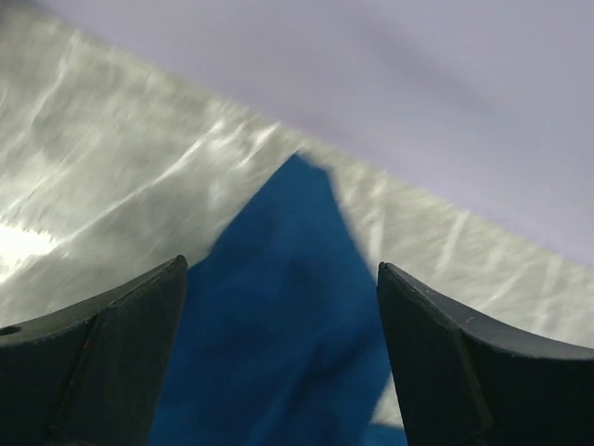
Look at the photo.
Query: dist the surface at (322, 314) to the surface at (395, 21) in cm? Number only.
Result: 16.8
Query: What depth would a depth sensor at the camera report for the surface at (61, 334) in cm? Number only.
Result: 7.3
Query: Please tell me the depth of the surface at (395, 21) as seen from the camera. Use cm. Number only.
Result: 18.1
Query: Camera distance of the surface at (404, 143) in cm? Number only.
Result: 24.7
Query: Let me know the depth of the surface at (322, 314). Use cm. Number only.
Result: 22.7
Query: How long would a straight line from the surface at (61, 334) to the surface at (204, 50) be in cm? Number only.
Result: 16.4
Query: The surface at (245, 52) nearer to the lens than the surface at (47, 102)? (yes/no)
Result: No
